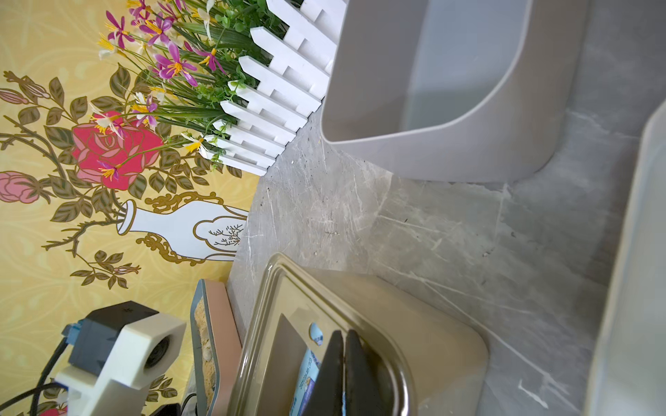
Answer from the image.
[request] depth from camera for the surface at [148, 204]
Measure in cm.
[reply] 47.1cm.
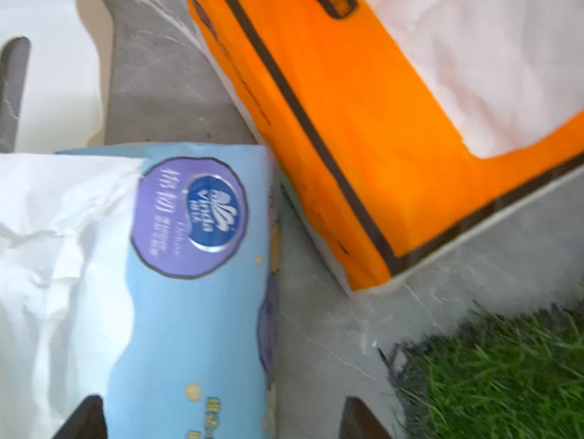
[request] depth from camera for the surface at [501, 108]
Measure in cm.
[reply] 13.0cm.
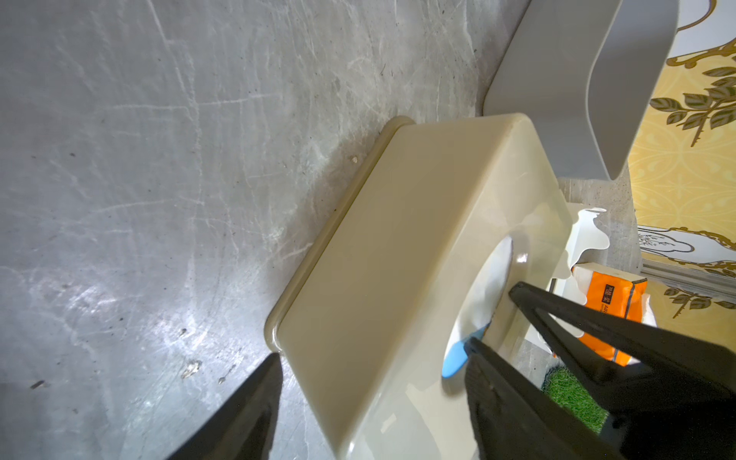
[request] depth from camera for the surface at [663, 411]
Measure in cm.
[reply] 13.1cm.
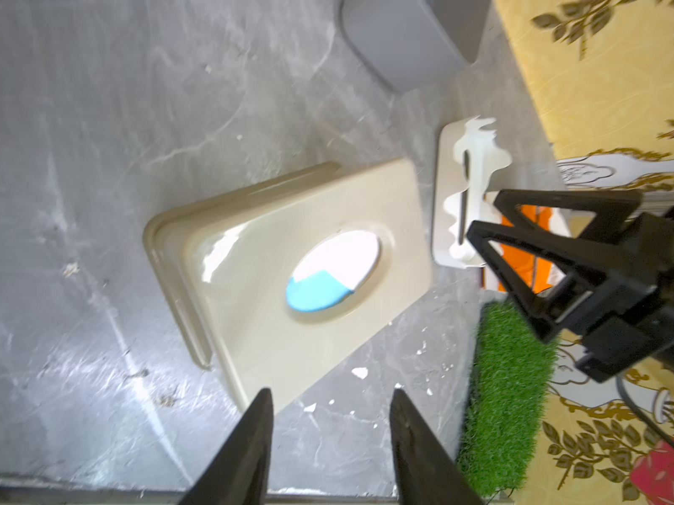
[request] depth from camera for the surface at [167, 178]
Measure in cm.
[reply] 20.1cm.
